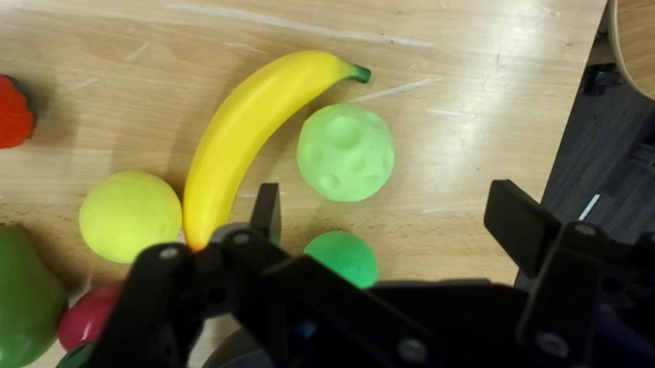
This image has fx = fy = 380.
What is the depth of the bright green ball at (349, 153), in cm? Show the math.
Actual size ~ 6.6 cm
Opposite edges: (298, 148), (394, 158)
Size in pixels = sqrt((394 - 298)**2 + (158 - 148)**2) = 97 px
Distance from the camera = focal length * actual size / size in pixels = 380 * 6.6 / 97 = 25.9 cm
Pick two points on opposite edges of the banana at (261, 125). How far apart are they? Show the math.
Actual size ~ 14.4 cm
Opposite edges: (182, 205), (332, 54)
Size in pixels = sqrt((332 - 182)**2 + (205 - 54)**2) = 213 px
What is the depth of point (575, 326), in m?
0.072
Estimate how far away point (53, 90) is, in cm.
25.1
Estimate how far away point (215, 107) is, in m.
0.262
